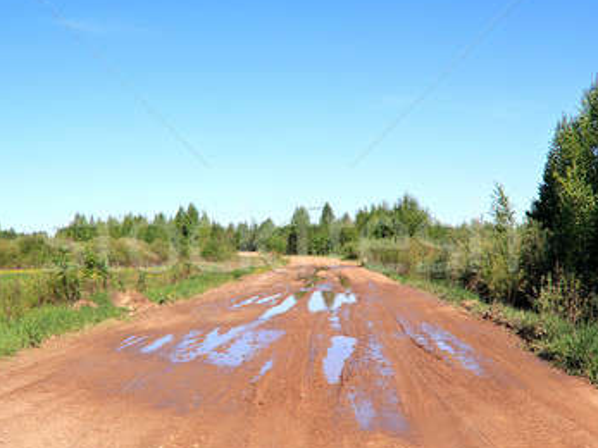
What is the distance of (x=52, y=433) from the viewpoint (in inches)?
224

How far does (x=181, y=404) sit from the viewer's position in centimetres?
692

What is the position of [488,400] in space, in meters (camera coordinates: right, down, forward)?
(2.63, 2.47, 7.18)

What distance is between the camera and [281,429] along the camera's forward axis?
19.1 feet

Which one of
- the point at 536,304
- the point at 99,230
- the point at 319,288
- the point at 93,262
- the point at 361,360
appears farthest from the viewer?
the point at 99,230

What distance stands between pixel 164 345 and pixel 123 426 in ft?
18.6

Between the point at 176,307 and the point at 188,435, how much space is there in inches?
543

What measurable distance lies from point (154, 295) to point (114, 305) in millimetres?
3824

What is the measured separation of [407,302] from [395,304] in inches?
38.2

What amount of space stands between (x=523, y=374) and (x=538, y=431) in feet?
10.3

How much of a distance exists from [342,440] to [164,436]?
6.47 ft

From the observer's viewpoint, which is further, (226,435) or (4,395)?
(4,395)

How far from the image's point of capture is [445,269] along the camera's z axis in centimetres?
2984

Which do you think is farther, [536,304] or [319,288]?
[319,288]

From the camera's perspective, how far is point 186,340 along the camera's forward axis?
12155mm

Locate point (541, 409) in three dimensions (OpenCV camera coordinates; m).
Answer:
(3.19, 2.45, 6.82)

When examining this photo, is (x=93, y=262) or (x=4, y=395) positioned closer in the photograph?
(x=4, y=395)

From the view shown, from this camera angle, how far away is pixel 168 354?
1053 cm

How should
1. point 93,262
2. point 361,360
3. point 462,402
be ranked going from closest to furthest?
1. point 462,402
2. point 361,360
3. point 93,262

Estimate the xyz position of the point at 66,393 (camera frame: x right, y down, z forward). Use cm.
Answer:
(-348, 254, 745)

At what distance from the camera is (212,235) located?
50527 millimetres

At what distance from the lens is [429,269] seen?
33228 millimetres

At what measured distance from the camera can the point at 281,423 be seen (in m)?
6.07
